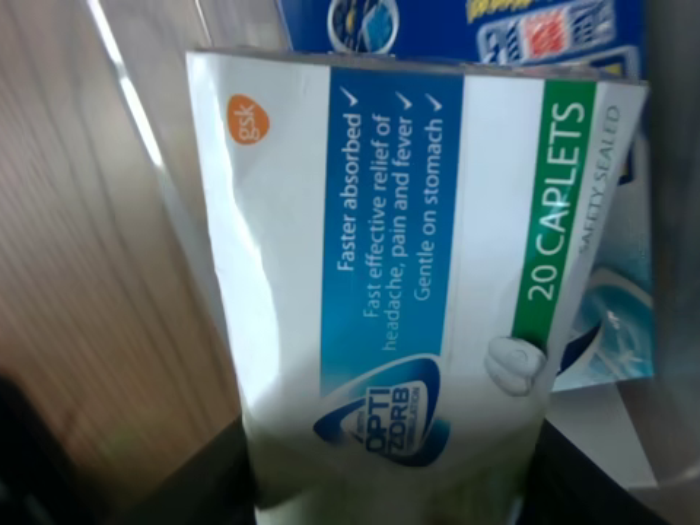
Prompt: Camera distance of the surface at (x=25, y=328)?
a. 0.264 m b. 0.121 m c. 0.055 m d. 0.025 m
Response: a. 0.264 m

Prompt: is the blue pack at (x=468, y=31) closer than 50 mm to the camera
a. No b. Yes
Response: a. No

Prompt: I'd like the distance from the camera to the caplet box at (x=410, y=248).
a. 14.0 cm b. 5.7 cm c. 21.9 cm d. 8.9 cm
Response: b. 5.7 cm

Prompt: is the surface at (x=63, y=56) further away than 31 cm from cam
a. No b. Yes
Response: a. No

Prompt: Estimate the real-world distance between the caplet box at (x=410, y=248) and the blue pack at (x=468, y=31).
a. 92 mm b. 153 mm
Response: a. 92 mm

